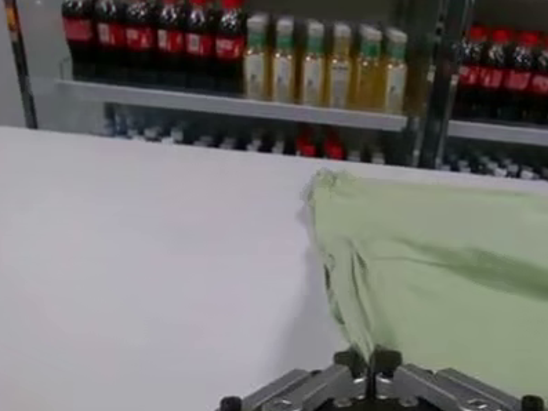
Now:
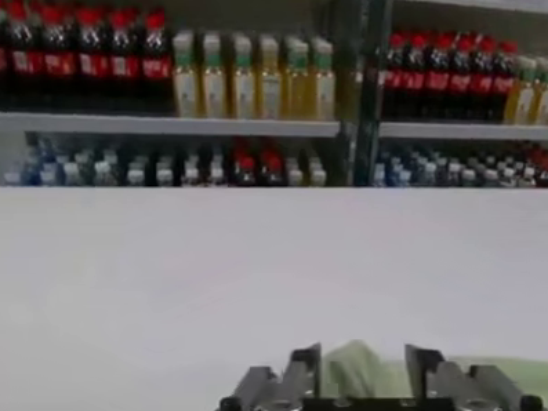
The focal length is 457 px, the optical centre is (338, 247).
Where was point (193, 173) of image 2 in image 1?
hidden
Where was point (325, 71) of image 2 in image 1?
[396, 61]
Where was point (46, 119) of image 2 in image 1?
[121, 91]
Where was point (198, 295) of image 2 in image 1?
[215, 252]
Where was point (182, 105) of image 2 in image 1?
[250, 87]
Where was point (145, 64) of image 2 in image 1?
[218, 42]
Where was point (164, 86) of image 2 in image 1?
[235, 66]
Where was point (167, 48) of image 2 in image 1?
[241, 29]
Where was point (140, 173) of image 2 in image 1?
hidden
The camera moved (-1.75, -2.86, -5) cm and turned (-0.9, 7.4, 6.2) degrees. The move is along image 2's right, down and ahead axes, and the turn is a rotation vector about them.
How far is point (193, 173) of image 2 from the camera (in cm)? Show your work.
In image 1: hidden, so can't triangulate
Estimated depth ≈ 126.0 cm
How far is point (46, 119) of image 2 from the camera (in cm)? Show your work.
In image 1: (121, 91)
Lens distortion: small
With the camera's turn undone = (121, 91) rotated by (0.9, -7.4, -6.2) degrees = (24, 100)
Disparity in x = 24 − 46 = -22 px
Pixels from centre = 24 − 338 = -314 px
Depth = (focal length × move right − pixels from centre × move ahead) ÷ disparity = (457 × (-1.75) − (-314) × (-5)) ÷ (-22) = (-799.75 − 1570) ÷ (-22) = -2369.75 ÷ (-22) = 107.7 cm
